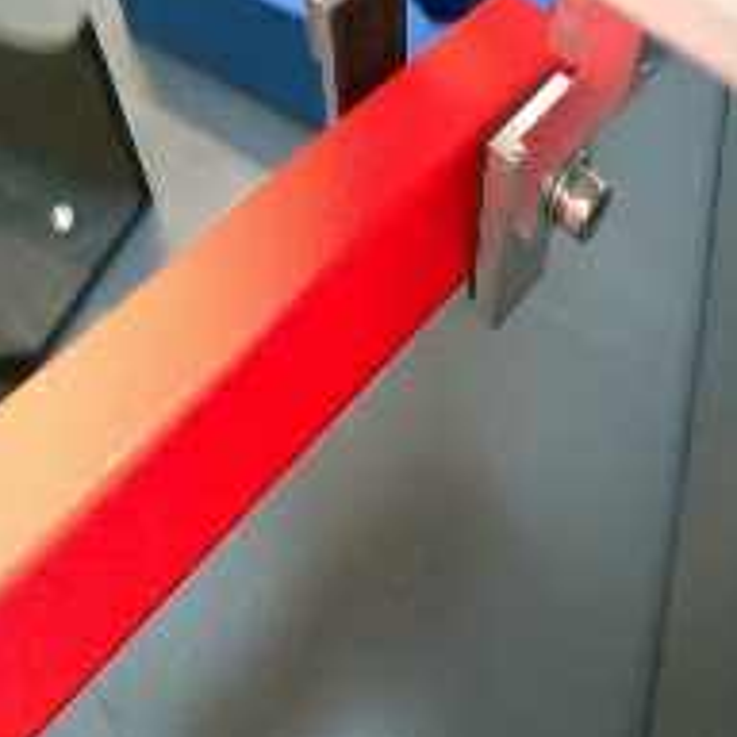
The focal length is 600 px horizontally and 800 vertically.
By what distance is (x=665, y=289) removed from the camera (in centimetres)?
25.6

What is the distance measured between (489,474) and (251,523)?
3.49 inches

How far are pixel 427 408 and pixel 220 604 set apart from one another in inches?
3.64

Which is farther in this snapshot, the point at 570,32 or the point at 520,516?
the point at 520,516

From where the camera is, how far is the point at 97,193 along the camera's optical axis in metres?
0.285

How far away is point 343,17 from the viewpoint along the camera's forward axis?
0.127m

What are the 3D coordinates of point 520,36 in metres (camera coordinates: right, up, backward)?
(0.034, 0.056, -0.130)

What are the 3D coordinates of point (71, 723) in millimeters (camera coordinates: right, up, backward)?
(-93, -84, -197)

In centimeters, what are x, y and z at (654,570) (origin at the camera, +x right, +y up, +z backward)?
(10.0, -5.3, -20.6)

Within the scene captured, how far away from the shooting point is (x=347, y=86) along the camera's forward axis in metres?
0.137

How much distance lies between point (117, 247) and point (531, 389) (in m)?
0.190

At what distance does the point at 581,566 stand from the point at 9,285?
0.817ft

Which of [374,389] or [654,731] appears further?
[374,389]

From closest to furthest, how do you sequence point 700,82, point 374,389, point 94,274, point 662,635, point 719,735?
point 719,735 → point 662,635 → point 374,389 → point 94,274 → point 700,82

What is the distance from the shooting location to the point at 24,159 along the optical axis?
0.975 feet

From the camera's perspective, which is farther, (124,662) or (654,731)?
(124,662)

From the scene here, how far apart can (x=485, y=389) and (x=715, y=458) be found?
8.5 cm

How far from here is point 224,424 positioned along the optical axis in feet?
0.343

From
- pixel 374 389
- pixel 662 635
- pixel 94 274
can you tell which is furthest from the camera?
pixel 94 274

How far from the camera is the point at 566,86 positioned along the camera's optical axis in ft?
0.346

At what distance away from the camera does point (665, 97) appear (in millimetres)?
309

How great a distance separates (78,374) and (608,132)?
0.908ft

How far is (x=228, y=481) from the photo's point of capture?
0.110 meters
